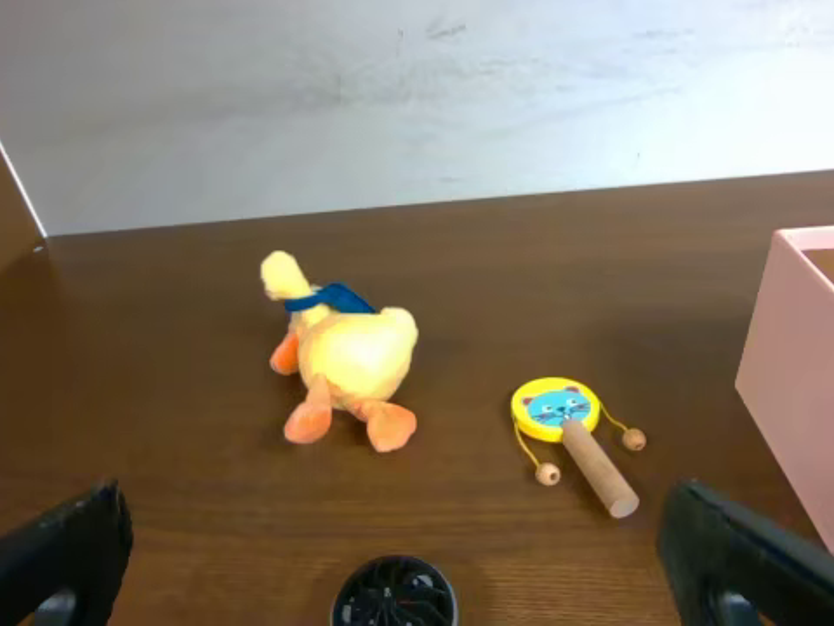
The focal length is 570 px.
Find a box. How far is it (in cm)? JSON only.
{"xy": [831, 418], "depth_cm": 24.0}
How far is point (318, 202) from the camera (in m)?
0.645
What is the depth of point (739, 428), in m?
0.309
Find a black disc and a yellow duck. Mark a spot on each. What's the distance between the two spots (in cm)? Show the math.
Black disc: at (395, 597), depth ≈ 23.4 cm
Yellow duck: at (344, 355), depth ≈ 33.4 cm
Gap in the image plane ≈ 9.8 cm
Depth gap = 33.4 − 23.4 = 10.0 cm
Total distance = √(gap in the image plane² + depth gap²) = √(9.8² + 10.0²) = 14.0 cm
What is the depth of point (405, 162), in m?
0.607
